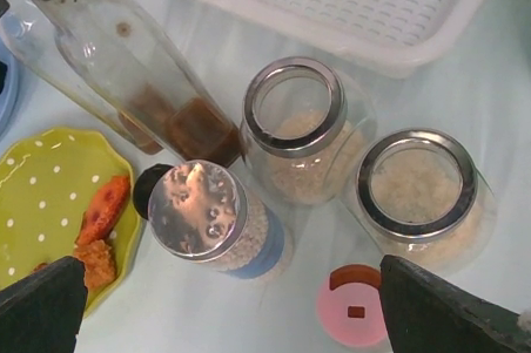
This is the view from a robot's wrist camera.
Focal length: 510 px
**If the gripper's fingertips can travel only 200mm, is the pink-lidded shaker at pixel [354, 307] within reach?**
yes

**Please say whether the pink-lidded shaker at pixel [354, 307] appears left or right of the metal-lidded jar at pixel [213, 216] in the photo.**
right

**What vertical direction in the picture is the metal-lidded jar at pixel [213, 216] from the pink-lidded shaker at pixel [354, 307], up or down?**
up

